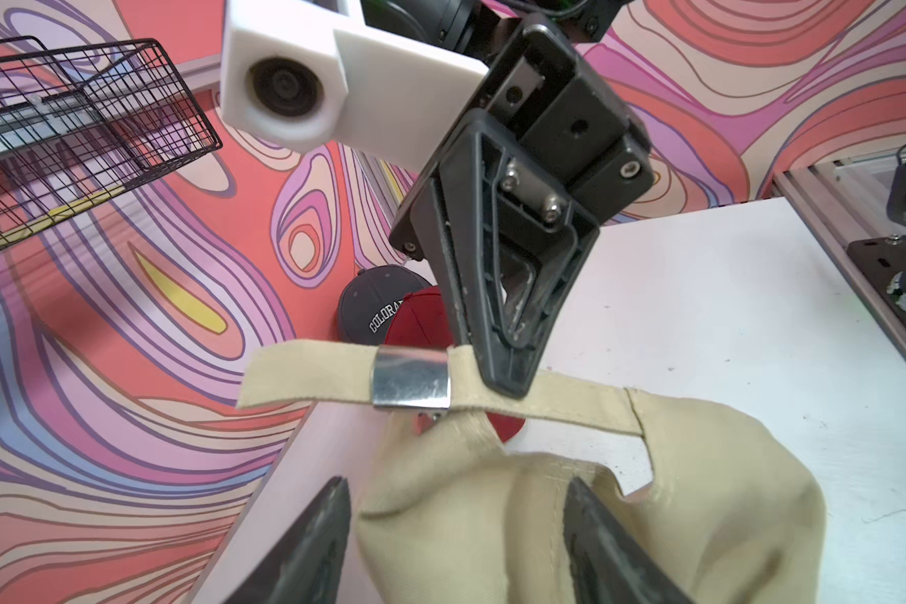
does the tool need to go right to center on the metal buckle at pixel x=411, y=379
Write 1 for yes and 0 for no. 0
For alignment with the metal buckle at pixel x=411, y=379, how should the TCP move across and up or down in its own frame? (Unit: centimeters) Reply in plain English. To center the metal buckle at pixel x=411, y=379 on the tool axis, the gripper moves 1.1 centimeters left and 2.8 centimeters up.
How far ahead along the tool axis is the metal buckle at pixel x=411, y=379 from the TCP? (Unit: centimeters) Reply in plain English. Moving straight along its axis, the tool tip reaches the level of the metal buckle at pixel x=411, y=379 after 1.3 centimeters.
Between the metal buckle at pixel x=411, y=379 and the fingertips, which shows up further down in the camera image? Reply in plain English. The fingertips are further down in the camera image.
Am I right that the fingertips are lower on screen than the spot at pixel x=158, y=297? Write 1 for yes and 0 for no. 1.
